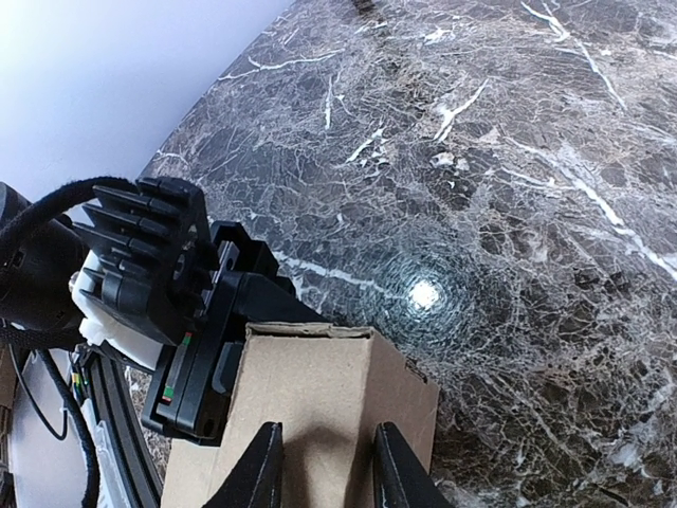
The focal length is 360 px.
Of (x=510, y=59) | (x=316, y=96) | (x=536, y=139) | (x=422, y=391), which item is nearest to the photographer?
(x=422, y=391)

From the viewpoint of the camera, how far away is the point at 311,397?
0.323ft

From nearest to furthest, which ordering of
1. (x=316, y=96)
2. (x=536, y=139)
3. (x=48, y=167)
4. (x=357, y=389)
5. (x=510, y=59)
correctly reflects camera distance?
(x=357, y=389)
(x=536, y=139)
(x=510, y=59)
(x=316, y=96)
(x=48, y=167)

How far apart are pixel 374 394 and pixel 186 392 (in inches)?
2.97

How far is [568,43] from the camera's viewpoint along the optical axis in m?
0.206

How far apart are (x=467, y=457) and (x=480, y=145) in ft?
0.606

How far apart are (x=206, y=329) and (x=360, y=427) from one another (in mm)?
78

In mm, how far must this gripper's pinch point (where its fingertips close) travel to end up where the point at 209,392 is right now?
58

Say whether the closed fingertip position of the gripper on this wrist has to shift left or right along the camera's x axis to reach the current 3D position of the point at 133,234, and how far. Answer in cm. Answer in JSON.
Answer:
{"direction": "left", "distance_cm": 4.3}

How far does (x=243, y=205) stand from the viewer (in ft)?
1.076

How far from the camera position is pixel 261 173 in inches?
13.21

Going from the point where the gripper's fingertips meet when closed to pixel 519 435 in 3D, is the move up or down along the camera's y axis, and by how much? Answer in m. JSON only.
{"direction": "down", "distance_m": 0.030}

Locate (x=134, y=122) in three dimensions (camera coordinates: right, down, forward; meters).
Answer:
(-0.338, -0.232, 0.542)

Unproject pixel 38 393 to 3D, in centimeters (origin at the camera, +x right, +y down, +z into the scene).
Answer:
(-51.4, 24.4, 46.8)

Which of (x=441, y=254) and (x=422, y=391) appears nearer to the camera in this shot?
(x=422, y=391)

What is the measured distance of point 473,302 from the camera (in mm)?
178

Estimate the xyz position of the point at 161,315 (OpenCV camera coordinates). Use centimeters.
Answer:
(-4.0, 1.5, 8.1)

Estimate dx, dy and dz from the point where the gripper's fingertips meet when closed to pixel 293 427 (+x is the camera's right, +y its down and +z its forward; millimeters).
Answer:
(-10, -2, 3)

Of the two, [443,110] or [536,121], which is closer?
[536,121]

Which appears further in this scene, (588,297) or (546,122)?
(546,122)

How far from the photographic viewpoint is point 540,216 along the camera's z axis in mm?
175

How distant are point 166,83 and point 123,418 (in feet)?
1.744

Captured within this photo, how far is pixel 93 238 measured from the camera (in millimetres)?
69

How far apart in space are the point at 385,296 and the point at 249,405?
0.118 m

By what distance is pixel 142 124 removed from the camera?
552mm

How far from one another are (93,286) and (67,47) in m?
0.597

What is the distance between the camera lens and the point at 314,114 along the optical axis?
13.09 inches
